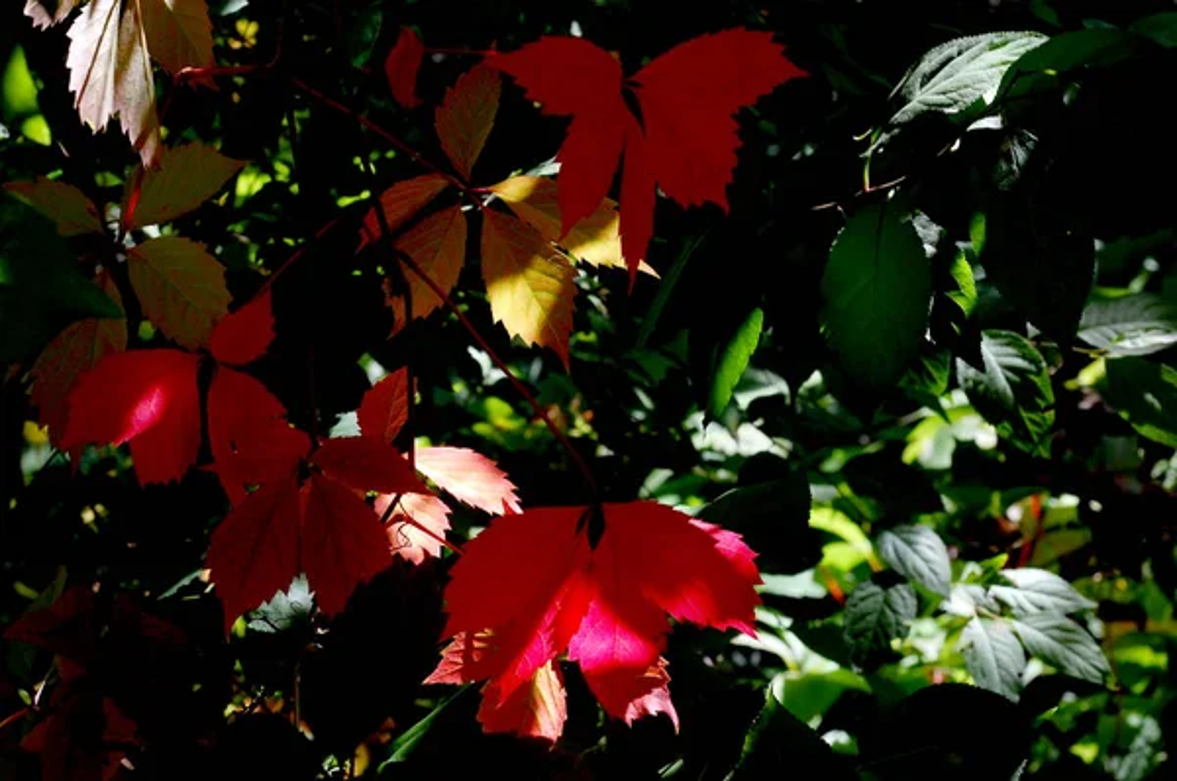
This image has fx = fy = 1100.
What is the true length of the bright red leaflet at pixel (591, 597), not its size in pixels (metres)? 0.109 m
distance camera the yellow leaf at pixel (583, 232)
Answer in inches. 18.5 in
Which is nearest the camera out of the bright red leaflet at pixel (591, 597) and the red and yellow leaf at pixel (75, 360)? the bright red leaflet
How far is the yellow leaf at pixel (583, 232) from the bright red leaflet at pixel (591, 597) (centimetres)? 16.6 cm
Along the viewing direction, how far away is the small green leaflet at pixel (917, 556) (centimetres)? 62.4 cm
